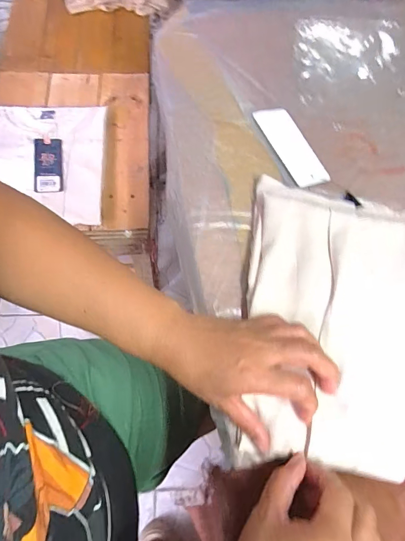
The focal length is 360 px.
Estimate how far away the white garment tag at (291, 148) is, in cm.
44.2
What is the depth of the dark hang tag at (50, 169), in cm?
62.0
